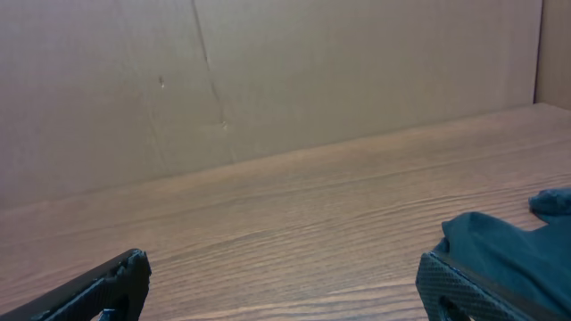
The Euclidean distance from the gripper fingertips to the cloth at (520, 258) is 10.8 in.
